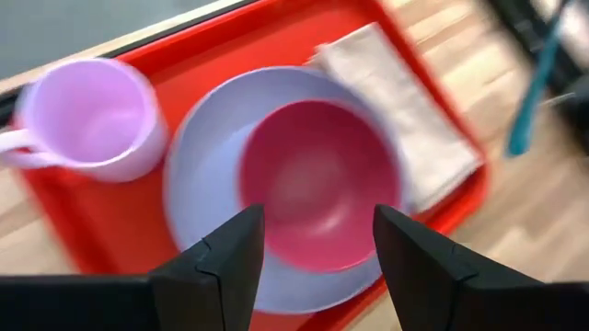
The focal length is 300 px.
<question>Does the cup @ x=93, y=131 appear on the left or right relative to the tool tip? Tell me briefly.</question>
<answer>The cup @ x=93, y=131? left.</answer>
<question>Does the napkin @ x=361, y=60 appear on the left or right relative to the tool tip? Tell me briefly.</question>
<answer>The napkin? right.</answer>
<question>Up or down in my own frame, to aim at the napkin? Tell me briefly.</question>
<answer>Should be up.</answer>
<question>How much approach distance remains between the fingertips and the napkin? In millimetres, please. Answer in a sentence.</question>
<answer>I'd say 308 mm.</answer>
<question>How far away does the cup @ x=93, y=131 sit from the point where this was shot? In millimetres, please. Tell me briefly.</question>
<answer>Looks like 280 mm.</answer>
